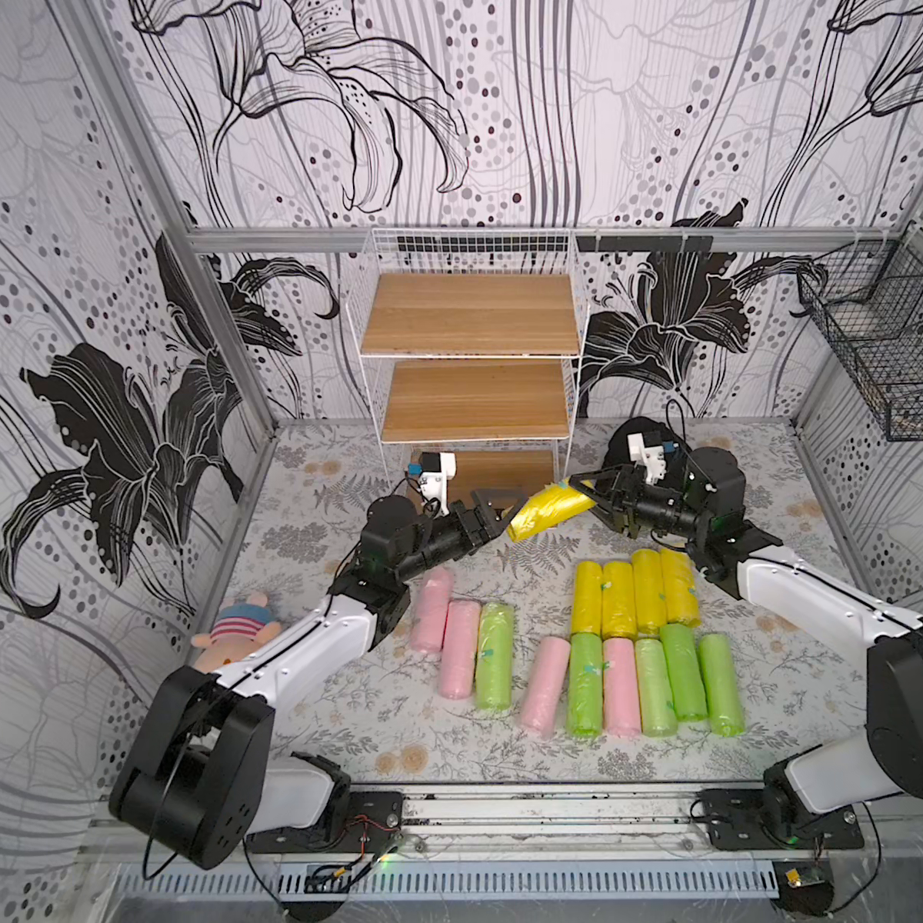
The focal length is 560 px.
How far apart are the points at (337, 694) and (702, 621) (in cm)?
59.8
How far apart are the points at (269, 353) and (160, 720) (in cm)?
84.6
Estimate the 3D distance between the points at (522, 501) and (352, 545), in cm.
44.1
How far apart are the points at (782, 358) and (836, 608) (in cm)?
78.0
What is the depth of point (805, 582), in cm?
56.1
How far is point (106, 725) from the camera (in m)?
0.794
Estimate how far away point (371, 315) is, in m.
0.807
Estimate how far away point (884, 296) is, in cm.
97.3
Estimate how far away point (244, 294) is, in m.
1.029
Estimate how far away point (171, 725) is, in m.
0.433
